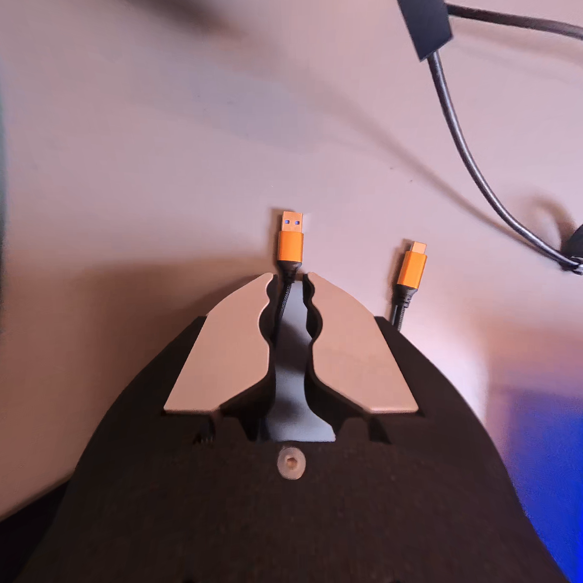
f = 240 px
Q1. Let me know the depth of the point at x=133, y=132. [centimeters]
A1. 15.5

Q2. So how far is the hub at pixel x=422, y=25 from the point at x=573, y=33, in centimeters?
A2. 16.7

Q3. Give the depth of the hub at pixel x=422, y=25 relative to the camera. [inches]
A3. 3.0

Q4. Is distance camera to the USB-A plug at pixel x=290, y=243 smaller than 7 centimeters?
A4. No.

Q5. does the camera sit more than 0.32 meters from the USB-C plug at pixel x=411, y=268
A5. No.

